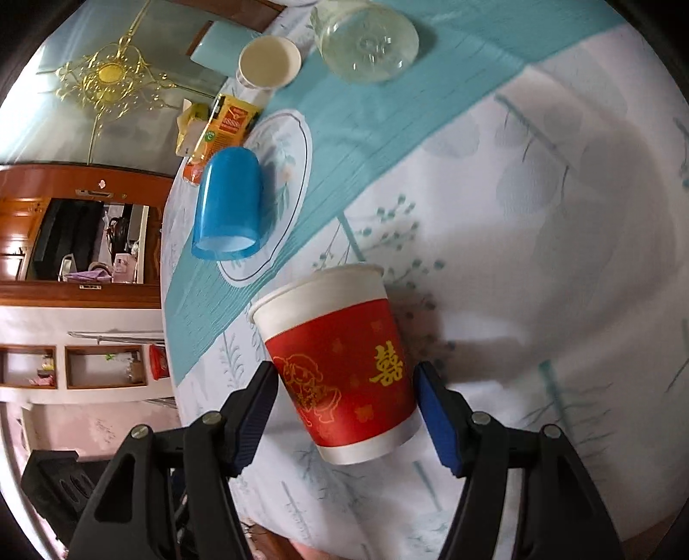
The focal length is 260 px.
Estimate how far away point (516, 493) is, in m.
0.09
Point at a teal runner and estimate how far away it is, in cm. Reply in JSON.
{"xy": [348, 154], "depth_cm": 16.6}
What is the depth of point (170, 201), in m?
0.63
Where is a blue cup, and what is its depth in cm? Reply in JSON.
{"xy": [228, 206], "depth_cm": 19.6}
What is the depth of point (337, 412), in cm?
9.4
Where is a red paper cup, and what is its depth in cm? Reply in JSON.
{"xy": [328, 331], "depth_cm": 9.7}
